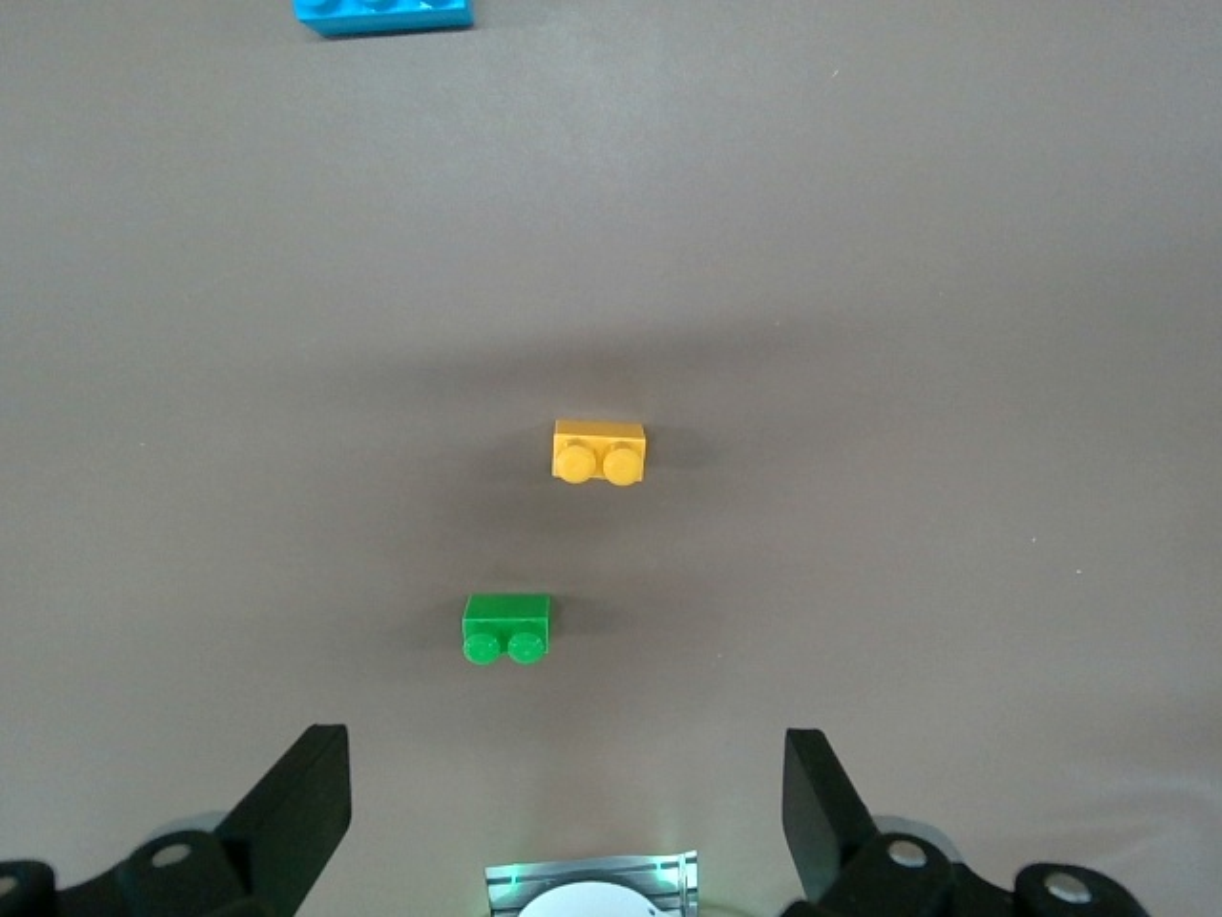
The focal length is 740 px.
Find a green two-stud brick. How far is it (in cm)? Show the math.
Location: (508, 629)
Edge pixels: (463, 630), (548, 630)
Span in pixels = 548 - 463 = 85 px
True span ≈ 6.3 cm
Depth = focal length · true span / span in pixels = 740 · 6.3 / 85 = 54.8 cm
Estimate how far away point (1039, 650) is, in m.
0.63
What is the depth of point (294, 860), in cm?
12.5
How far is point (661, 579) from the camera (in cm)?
58.3
